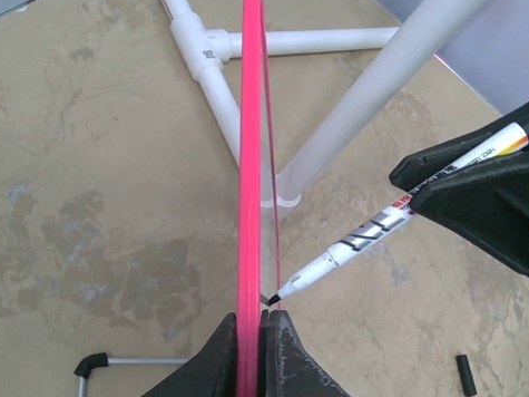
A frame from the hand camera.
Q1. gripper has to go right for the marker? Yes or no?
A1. yes

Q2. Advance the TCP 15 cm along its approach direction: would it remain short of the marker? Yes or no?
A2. no

